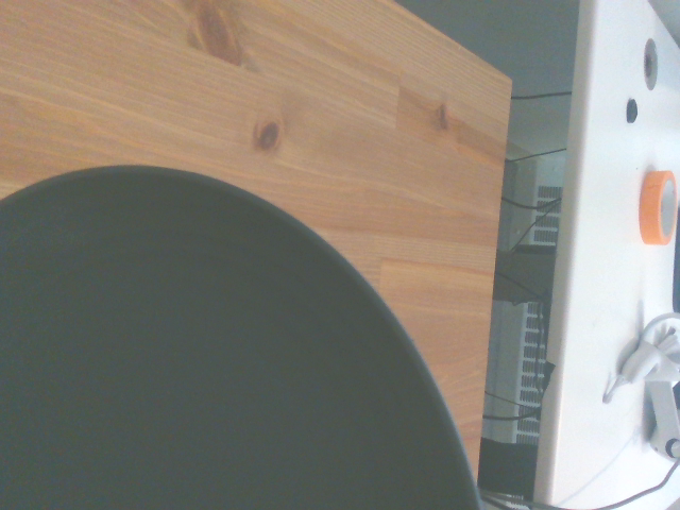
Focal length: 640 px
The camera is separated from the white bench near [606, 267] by 79 cm.
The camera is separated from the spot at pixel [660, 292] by 99 cm.
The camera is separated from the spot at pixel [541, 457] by 70 cm.
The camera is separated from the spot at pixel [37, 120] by 27 cm.
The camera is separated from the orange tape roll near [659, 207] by 88 cm.
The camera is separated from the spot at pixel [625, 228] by 84 cm.
